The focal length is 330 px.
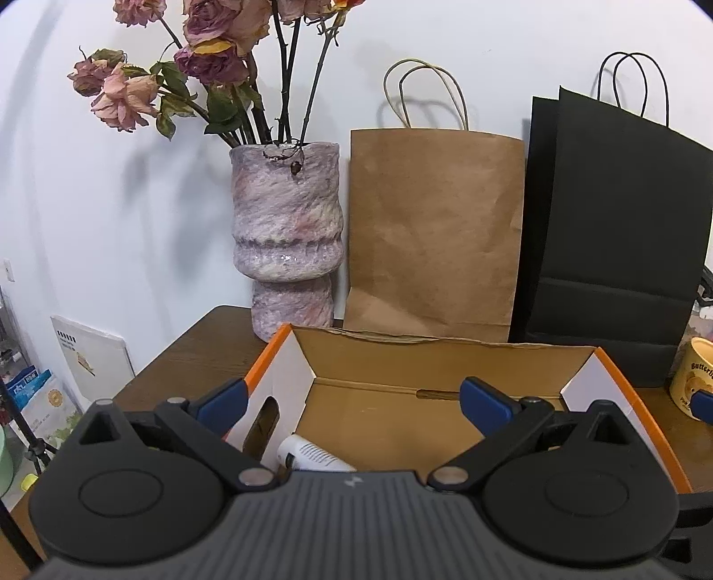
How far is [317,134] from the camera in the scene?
402 millimetres

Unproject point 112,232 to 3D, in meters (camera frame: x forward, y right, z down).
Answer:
(0.544, -0.501, -0.134)

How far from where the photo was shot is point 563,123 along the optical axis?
24.7 centimetres

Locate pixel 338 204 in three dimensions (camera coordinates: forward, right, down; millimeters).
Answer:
(377, -19, -108)

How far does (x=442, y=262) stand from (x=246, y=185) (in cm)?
22.8

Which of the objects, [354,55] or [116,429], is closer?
[116,429]

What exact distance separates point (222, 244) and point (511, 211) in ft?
1.384

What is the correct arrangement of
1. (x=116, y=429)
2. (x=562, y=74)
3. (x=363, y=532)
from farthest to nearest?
1. (x=562, y=74)
2. (x=116, y=429)
3. (x=363, y=532)

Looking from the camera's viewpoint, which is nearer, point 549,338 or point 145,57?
point 549,338

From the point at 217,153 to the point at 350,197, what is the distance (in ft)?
0.750

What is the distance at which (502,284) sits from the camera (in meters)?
0.355

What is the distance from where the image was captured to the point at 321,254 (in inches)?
14.20

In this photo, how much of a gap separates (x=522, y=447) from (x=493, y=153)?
1.093ft

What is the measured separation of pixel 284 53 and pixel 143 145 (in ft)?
1.265

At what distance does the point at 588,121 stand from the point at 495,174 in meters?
0.127

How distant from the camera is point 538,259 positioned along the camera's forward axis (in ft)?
1.011

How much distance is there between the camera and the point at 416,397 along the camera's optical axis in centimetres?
32.7

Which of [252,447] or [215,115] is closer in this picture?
[252,447]

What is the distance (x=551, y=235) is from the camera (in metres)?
0.289

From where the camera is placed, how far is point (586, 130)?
0.796 feet

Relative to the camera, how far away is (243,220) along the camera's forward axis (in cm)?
33.7

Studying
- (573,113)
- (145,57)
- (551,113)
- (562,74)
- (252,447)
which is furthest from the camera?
(145,57)

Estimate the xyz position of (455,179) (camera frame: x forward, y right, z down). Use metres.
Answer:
(0.337, 0.110, -0.129)
